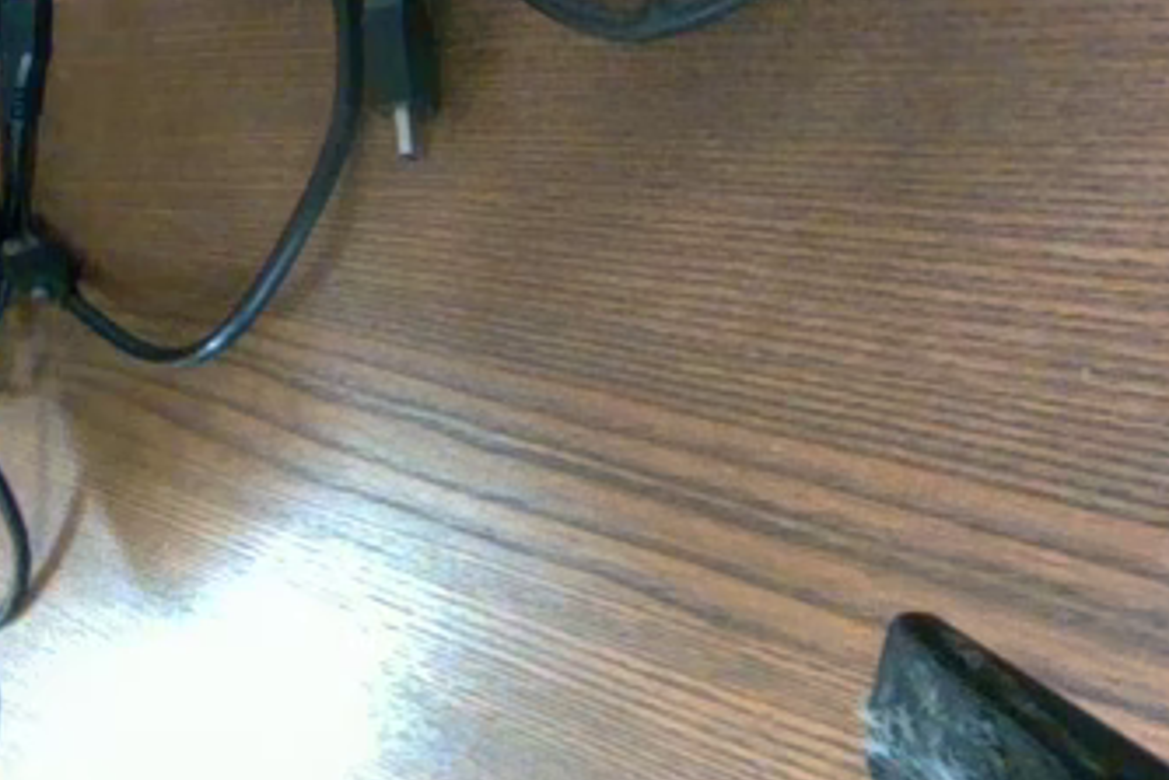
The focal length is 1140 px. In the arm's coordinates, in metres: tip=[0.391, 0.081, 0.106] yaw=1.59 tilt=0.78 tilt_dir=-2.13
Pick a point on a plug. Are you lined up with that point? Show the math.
Plug: at (397, 68)
Where the gripper would land if lowered vertically: (907, 462)
Error right in the picture ≈ -0.103 m
Error up in the picture ≈ 0.071 m
Picture right, in the arm's axes = (cos(yaw), sin(yaw)) = (cos(1.59), sin(1.59)) = (-0.019, 1.000)
Picture up, in the arm's axes = (-sin(yaw), cos(yaw)) = (-1.000, -0.019)
Move = error right · picture right + error up · picture up = -0.103 · (-0.019, 1.000) + 0.071 · (-1.000, -0.019) = (-0.069, -0.104) m
Goal = tip + move = (0.391, 0.081) + (-0.069, -0.104) = (0.322, -0.023) m
Length of the move = √((-0.069)² + (-0.104)²) = 0.125 m
Lined up (within 0.02 m)? 0.125 ≥ 0.02, so no
